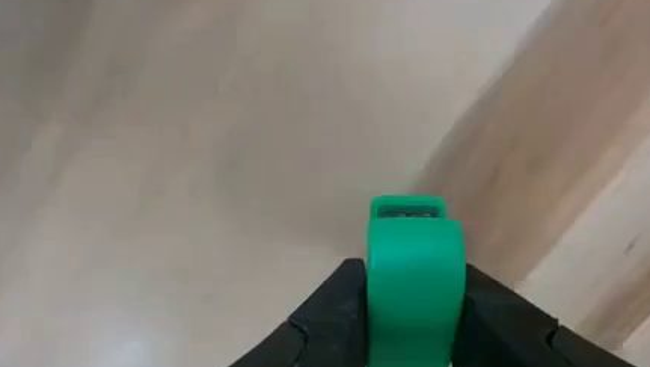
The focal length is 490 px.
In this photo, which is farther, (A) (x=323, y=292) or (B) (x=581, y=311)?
(B) (x=581, y=311)

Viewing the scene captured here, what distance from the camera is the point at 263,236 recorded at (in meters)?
0.12

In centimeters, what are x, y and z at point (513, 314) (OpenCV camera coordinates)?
(3.0, 2.1, 7.5)

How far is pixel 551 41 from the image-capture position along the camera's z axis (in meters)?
0.11

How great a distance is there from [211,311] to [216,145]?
4.3cm

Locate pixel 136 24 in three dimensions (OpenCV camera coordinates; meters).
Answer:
(-0.037, -0.031, 0.101)

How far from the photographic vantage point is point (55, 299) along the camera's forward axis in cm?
11.9

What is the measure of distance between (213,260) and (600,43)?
10.5 centimetres

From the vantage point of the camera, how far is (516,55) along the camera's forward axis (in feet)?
0.36

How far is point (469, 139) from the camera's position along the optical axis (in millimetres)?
115

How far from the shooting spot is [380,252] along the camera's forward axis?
0.09 meters

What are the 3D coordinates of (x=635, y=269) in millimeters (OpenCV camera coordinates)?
(89, 24, 132)

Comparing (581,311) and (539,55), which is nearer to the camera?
(539,55)

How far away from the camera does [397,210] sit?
0.11 meters

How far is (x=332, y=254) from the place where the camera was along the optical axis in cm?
12.2

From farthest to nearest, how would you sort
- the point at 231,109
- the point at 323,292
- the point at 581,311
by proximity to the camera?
the point at 581,311
the point at 231,109
the point at 323,292

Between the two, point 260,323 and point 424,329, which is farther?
point 260,323

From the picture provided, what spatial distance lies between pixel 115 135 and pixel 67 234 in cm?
2.6

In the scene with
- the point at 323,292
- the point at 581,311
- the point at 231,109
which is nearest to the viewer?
the point at 323,292

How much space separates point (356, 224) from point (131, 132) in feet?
0.18

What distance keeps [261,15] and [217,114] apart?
2.3 centimetres

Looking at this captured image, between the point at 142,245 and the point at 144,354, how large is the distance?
0.03m

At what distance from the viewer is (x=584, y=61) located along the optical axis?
11.1 cm
